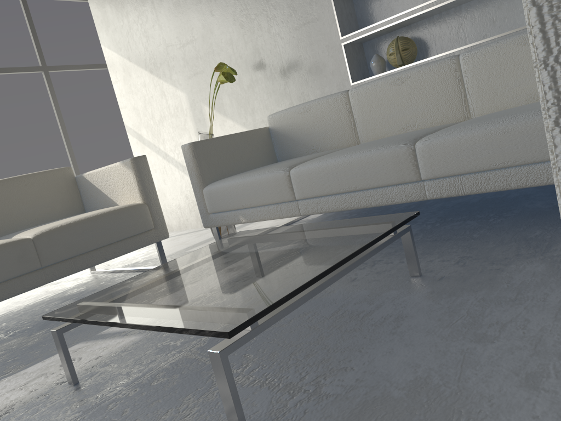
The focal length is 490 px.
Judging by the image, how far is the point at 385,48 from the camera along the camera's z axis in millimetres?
2732

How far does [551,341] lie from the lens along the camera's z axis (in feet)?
2.89

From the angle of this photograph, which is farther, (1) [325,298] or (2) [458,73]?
(2) [458,73]

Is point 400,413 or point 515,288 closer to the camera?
point 400,413

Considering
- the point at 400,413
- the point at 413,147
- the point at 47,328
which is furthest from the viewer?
the point at 47,328

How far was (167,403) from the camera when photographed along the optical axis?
3.37 feet

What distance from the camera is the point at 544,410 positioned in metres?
0.70

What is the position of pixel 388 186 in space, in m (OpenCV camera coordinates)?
(0.40, -0.09, 1.79)

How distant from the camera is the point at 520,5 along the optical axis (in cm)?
227

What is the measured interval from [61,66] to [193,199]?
2244 millimetres

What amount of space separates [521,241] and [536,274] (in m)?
0.31

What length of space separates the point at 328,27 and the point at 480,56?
948 millimetres

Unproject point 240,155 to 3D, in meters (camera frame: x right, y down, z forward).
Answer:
(-0.22, -0.30, 2.64)

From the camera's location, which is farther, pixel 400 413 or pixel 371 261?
pixel 371 261

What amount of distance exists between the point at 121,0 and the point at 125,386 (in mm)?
3353

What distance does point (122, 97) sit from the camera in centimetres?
402

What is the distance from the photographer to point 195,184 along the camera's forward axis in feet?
8.03

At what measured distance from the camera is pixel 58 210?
2.68 meters

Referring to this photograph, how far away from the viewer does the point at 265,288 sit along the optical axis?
0.99 meters

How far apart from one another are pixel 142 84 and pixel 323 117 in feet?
6.18

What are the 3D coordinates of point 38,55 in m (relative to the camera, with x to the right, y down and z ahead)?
(-2.32, -1.49, 4.65)

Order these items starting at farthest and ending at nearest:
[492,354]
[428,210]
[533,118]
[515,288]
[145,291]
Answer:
[428,210] → [533,118] → [145,291] → [515,288] → [492,354]

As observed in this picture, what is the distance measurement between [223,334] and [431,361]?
0.40 meters
